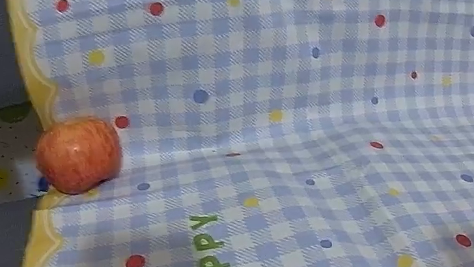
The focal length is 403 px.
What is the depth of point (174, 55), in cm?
36.4
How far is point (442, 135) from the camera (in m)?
0.44
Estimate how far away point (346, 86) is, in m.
0.44
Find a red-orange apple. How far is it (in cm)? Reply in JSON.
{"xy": [79, 155], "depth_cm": 34.0}
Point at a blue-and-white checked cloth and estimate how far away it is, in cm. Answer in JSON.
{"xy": [256, 79], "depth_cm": 40.4}
